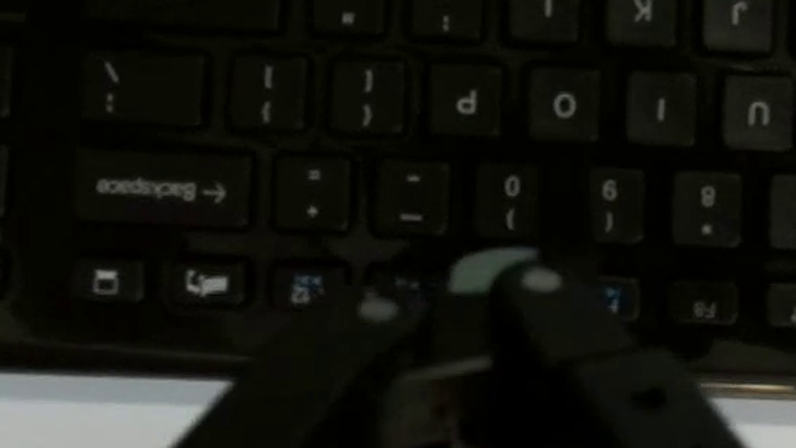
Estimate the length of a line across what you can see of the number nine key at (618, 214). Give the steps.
Physical span ≈ 1.4 cm
Opposite edges: (618, 169), (618, 243)
Span in the image = 243 − 169 = 74 px
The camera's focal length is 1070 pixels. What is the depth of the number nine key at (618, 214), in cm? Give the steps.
Distance = focal length × physical span / span in the image = 1070 × 1.4 / 74 = 20.2 cm
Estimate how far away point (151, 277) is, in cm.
20.6
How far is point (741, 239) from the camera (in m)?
0.209
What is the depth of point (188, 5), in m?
0.205
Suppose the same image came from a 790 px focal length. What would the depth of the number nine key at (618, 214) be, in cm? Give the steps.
Distance = focal length × physical span / span in the image = 790 × 1.4 / 74 = 14.9 cm
